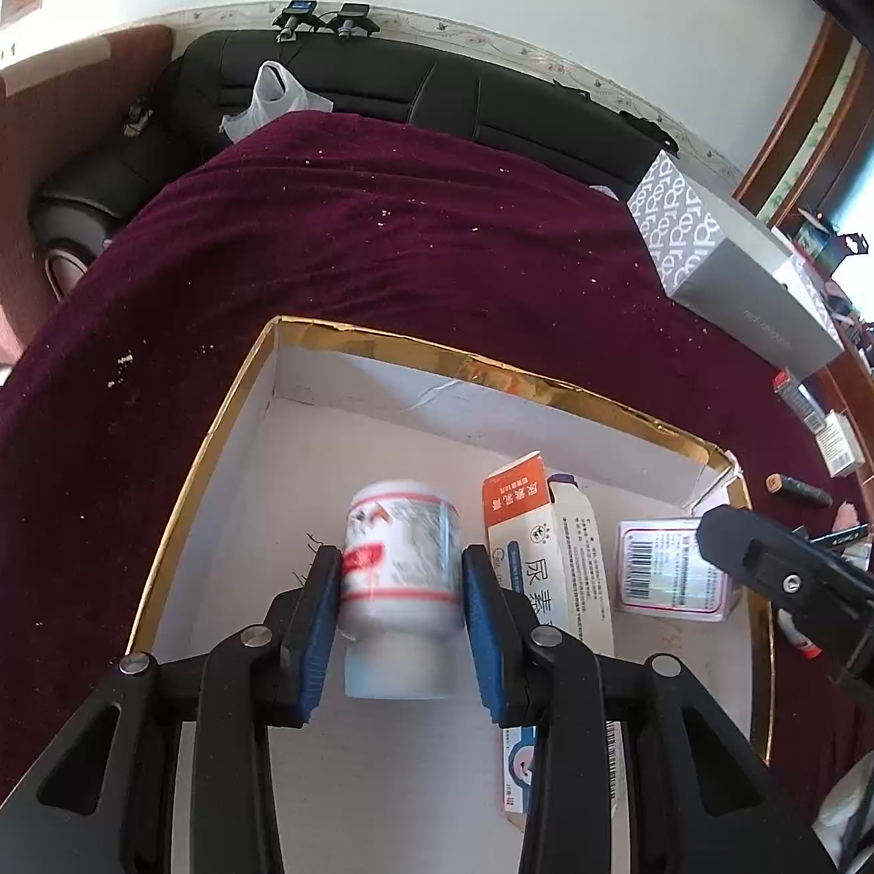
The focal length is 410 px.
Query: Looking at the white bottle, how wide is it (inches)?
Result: 1.2 inches
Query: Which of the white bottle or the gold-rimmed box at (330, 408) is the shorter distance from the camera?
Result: the white bottle
